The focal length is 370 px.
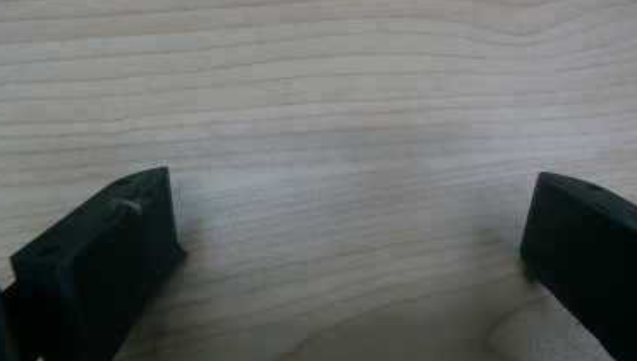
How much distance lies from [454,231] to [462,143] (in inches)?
1.11

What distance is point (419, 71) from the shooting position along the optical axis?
0.407ft

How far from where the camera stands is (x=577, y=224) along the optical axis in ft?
0.23

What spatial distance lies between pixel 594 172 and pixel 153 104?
0.445 ft

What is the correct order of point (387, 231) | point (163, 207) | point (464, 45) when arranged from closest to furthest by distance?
point (163, 207)
point (387, 231)
point (464, 45)

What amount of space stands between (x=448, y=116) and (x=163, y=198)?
0.283ft

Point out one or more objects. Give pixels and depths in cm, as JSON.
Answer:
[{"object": "desk", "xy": [309, 71], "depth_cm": 12.4}]

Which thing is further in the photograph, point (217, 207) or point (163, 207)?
point (217, 207)

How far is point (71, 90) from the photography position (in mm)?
119

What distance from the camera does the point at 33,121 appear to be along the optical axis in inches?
4.50

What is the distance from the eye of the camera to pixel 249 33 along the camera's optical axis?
13.0 centimetres

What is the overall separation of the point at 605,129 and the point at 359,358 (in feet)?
0.33

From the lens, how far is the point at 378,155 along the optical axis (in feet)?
0.36

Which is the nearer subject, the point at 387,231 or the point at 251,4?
the point at 387,231

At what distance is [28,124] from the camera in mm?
114

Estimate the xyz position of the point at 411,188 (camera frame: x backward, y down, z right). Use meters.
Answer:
(-0.107, 0.002, 0.026)

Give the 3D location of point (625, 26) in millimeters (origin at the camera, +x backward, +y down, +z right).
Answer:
(-134, -55, 111)

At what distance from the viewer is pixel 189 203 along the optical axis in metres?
0.10
